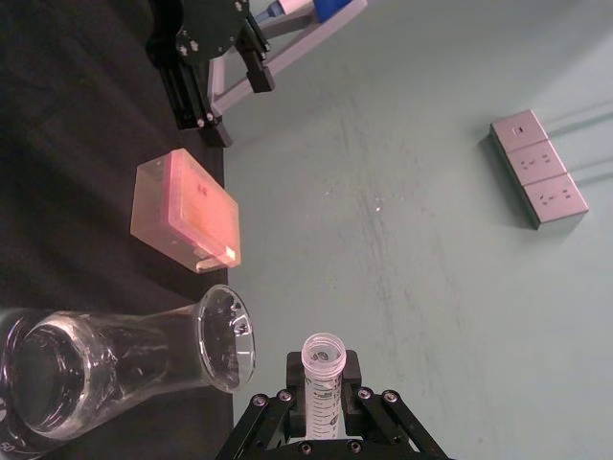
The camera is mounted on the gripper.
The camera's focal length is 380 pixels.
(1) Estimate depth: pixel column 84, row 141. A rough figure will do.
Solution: That's 31 cm.
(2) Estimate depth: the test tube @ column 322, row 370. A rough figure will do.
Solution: That's 14 cm.
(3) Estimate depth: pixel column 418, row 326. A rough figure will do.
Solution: That's 71 cm.
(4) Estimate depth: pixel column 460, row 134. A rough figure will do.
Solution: That's 84 cm.
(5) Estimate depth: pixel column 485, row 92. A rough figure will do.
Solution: That's 86 cm.
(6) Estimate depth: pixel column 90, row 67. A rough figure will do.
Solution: That's 34 cm.
